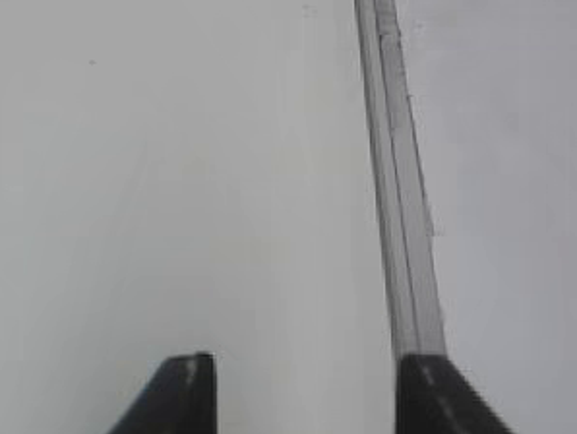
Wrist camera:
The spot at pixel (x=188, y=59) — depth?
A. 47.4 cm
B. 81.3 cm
A
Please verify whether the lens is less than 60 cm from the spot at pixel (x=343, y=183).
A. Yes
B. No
A
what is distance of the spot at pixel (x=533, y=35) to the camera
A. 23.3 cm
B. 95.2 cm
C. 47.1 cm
C
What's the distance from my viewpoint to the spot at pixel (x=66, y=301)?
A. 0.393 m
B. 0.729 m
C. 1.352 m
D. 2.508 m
A
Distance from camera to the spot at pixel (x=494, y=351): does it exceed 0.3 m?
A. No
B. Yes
B
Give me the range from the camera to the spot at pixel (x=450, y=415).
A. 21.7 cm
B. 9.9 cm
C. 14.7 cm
B
